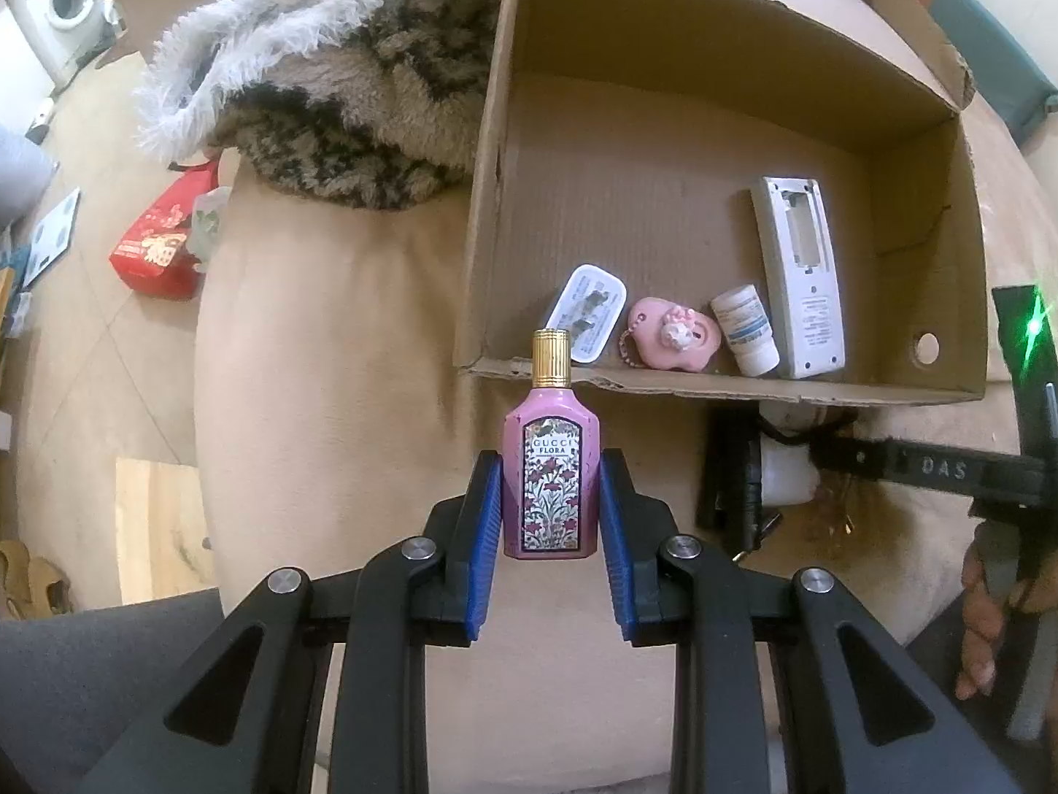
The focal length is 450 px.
Query: Cropping away the half of the image with the white remote, which half would be kept, left or right?
Result: left
Query: If this photo were rotated 180 degrees, would the small white pill bottle at <746, 330> end up to the left or right of the pink Gucci Flora perfume bottle at <552, 483>?
Result: left
Query: Would the small white pill bottle at <746, 330> be cut away before the middle if you cropped the photo bit by bit from its right side?
Result: yes
Query: If the robot shifts sideways to the camera's right, does it go away from or toward the white remote?
Result: toward
Query: Moving sideways at a steady speed, the beige sofa cushion at <321, 403> would exit the picture quickest by heading which way, left or right?
Result: left
Query: Suppose a robot drags the cardboard box at <700, 388> a little to the right. Relative to the image, is that toward the centre or away from the centre?
Result: away from the centre
